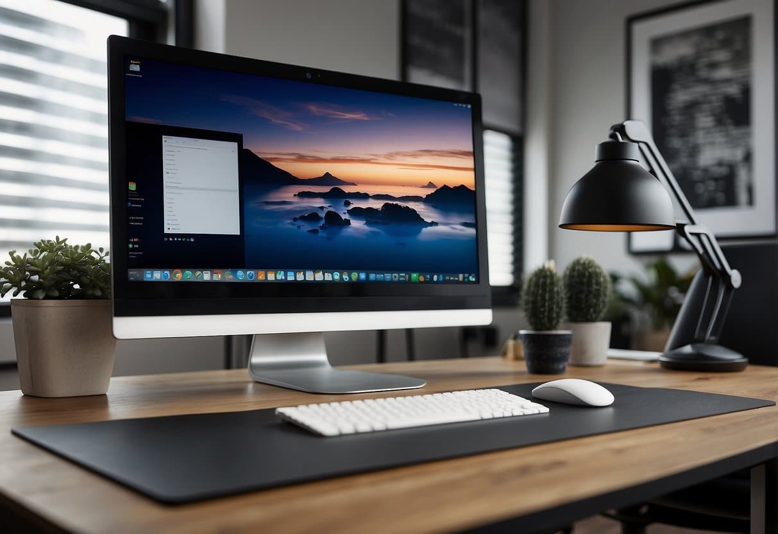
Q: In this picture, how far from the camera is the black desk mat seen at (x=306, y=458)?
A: About 1.150 meters from the camera.
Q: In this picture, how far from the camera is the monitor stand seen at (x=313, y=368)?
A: About 1.776 meters from the camera.
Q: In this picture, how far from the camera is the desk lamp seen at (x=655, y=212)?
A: About 1.806 meters from the camera.
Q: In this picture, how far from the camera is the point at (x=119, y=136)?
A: About 1.515 meters from the camera.
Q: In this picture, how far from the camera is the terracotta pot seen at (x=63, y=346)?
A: About 1.518 meters from the camera.
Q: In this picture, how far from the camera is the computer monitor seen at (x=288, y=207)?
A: About 1.642 meters from the camera.
